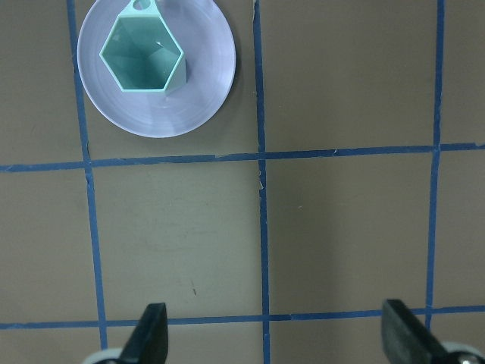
> Question for the scene: gripper goes 0.2 m ahead in its facing direction — is the plate at (198, 24) still beyond it?
Yes
> Must the jaws be moved left so they line up with the plate at (198, 24)?
Yes
> Would you say the end effector should go up or down, in its camera view, to point directly at the plate at (198, 24)?
up
